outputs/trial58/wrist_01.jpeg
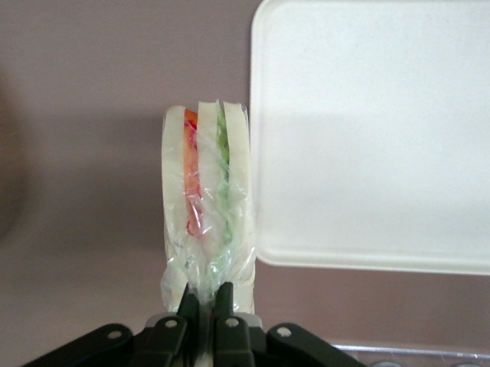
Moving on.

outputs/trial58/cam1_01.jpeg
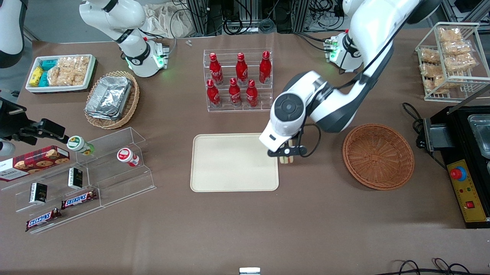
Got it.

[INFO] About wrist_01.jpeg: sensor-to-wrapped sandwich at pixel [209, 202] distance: 15.1 cm.
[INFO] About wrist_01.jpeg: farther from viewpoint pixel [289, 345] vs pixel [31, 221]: Pixel [31, 221].
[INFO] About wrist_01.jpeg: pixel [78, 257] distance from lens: 38.1 cm.
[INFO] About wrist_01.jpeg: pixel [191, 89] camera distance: 30.9 cm.
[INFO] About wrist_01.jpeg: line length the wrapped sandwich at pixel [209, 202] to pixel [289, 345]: 7.3 cm.
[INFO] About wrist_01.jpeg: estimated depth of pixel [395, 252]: 35.1 cm.
